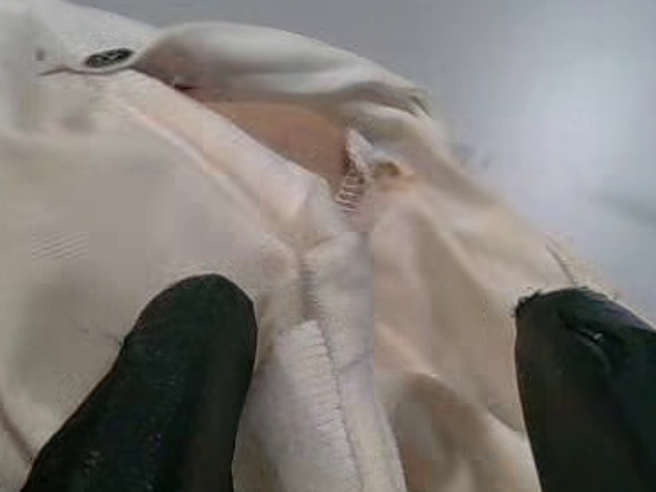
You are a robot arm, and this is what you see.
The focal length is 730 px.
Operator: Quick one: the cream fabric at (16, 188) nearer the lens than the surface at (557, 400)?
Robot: no
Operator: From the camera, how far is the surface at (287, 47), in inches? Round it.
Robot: about 7 in
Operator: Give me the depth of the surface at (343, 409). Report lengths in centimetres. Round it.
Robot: about 10 cm
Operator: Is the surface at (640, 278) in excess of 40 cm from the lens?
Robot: no
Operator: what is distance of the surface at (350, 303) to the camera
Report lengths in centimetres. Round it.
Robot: about 11 cm
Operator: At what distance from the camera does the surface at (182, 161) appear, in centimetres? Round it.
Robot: about 14 cm
